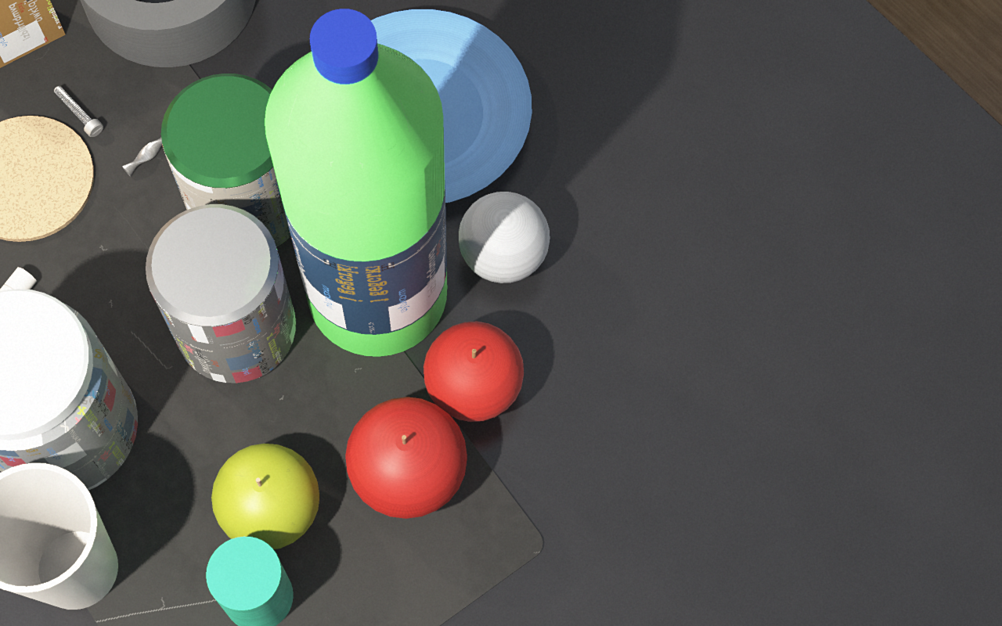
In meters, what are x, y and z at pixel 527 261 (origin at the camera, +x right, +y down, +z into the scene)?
(0.016, -0.031, 0.977)

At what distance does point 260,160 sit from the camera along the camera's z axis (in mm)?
919

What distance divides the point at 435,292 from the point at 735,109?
25.5 centimetres

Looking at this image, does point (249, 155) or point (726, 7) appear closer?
point (249, 155)

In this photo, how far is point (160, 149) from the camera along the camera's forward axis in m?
1.041

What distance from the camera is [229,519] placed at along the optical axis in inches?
35.81

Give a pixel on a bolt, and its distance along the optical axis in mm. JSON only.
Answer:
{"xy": [89, 124], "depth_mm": 1034}

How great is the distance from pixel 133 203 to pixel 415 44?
211 millimetres

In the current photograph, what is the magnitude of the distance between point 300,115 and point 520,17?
1.179 ft

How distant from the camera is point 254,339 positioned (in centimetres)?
92.6

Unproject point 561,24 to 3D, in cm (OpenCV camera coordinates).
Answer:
(4.1, -19.5, 108.2)

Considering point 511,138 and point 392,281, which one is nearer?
point 392,281

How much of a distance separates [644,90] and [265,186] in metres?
0.277

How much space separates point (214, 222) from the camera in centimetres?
90.4

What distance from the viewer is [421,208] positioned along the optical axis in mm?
822

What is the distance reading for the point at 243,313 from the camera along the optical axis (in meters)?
0.889

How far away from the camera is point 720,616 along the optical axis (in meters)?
0.945

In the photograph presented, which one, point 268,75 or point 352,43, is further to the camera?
point 268,75
